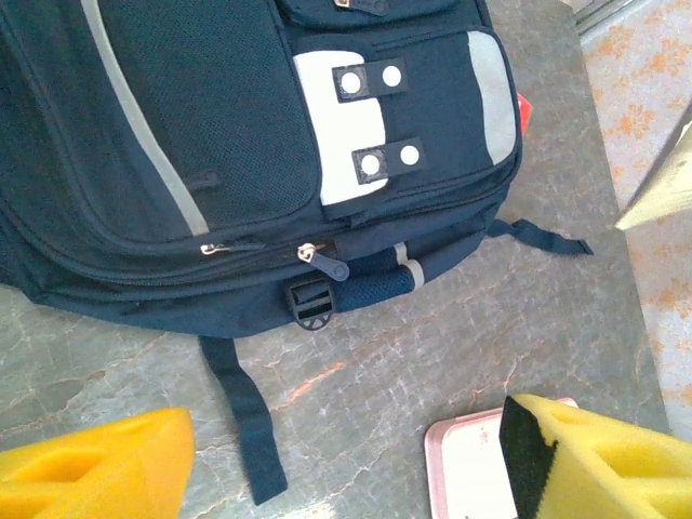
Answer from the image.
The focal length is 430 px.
Suppose the planner mirrors the frame horizontally. Which side, left or right, holds the bag @ (227,170)?
right

Would taping a card over the left half of the image leave the bag @ (227,170) mostly uncovered?
no

